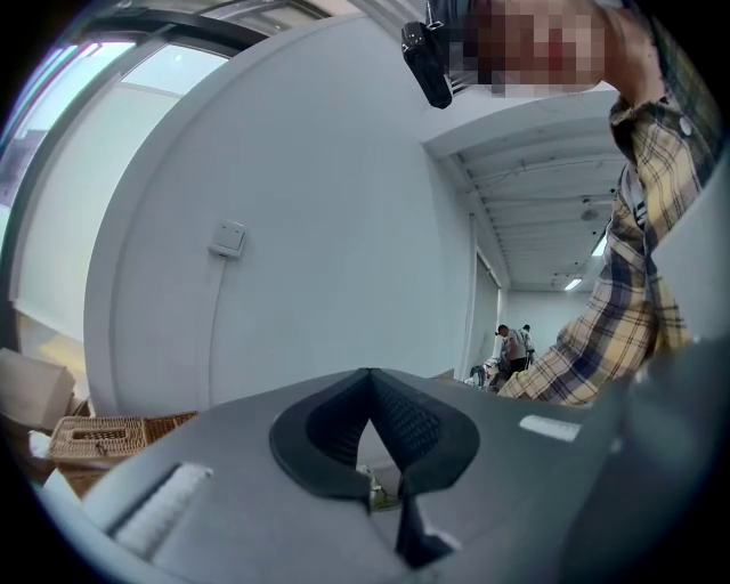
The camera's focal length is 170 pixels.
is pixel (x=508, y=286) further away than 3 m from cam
yes
